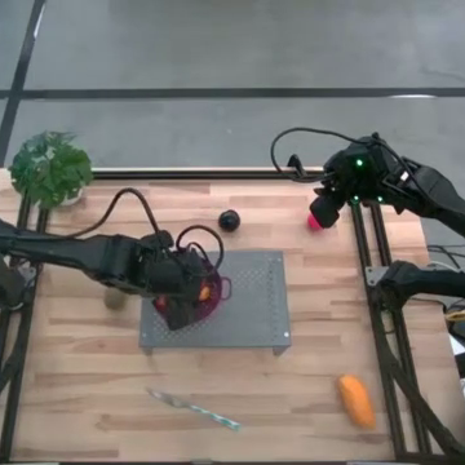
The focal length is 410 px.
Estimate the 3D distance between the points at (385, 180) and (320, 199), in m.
0.140
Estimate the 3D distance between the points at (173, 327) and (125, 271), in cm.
17.6
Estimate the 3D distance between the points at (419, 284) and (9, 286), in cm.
86.9
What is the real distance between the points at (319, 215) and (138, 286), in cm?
41.0
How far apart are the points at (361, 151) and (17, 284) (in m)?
0.747
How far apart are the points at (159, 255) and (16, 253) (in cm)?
25.5
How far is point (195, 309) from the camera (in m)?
0.733
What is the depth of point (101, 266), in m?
0.594
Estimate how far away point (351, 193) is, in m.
0.809
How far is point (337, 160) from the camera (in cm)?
80.2
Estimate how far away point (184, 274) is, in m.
0.612
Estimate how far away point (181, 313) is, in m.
0.727
